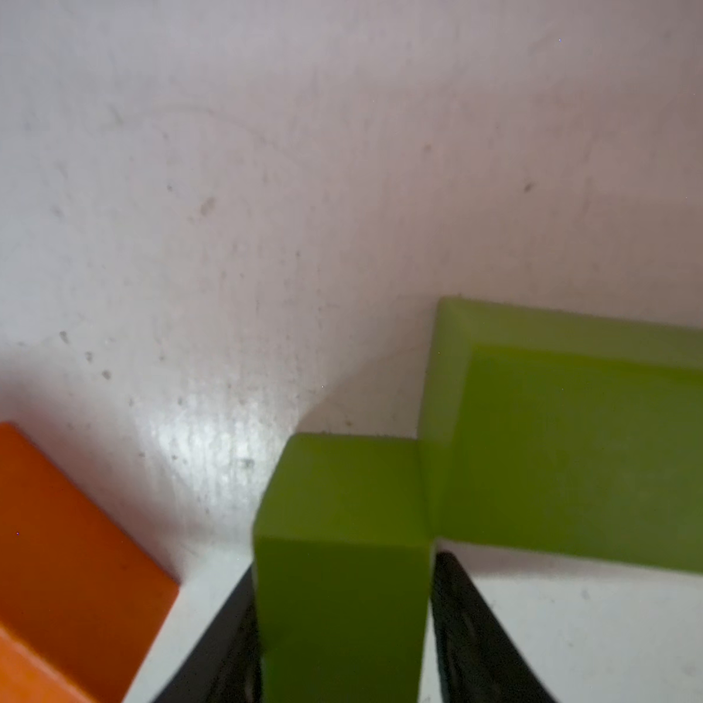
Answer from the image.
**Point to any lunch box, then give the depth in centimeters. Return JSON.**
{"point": null, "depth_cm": null}

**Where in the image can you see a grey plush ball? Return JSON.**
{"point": null}

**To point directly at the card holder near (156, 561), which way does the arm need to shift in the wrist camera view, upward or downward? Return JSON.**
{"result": null}

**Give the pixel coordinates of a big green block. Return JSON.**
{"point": [668, 449]}

